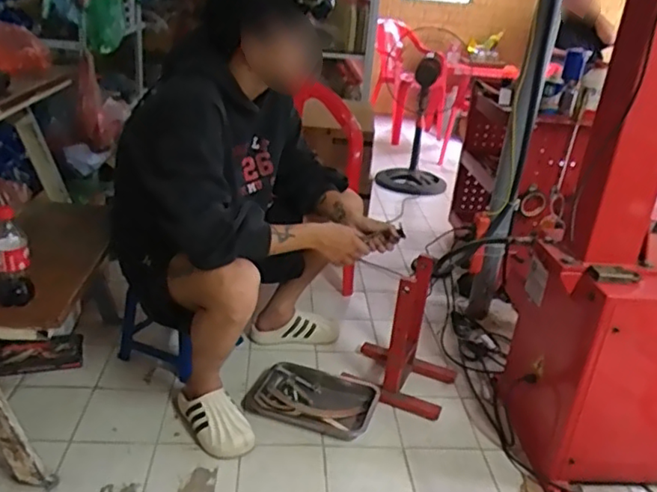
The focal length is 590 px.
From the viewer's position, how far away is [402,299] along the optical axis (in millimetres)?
1446

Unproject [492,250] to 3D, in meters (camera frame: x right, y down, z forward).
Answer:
(0.513, 0.015, 1.854)

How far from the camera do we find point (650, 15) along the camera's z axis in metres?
0.992

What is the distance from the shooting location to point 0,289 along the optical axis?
3.558 feet

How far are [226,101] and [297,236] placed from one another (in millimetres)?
317

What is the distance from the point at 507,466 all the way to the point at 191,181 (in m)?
0.975

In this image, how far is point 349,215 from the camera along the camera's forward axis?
1.407m

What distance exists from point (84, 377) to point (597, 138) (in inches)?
51.72

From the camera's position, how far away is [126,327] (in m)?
1.643

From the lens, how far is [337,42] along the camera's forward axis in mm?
2559

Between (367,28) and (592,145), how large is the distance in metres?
1.553

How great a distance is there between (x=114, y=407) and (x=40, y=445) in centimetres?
18.9

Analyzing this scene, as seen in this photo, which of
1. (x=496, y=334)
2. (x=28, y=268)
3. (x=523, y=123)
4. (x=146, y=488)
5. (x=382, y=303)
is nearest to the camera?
(x=28, y=268)

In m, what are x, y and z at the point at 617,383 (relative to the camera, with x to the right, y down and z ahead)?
(0.770, 0.367, 1.574)

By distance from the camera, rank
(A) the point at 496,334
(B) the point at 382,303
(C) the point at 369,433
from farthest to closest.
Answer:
1. (B) the point at 382,303
2. (A) the point at 496,334
3. (C) the point at 369,433

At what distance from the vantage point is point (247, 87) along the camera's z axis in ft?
4.126

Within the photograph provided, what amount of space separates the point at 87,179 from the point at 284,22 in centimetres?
132.0

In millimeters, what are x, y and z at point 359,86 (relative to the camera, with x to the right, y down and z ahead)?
(135, -693, 2565)

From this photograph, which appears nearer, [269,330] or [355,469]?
[355,469]

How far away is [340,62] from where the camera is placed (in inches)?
101.24

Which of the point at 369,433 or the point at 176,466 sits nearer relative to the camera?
the point at 176,466

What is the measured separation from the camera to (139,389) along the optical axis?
1.504 m
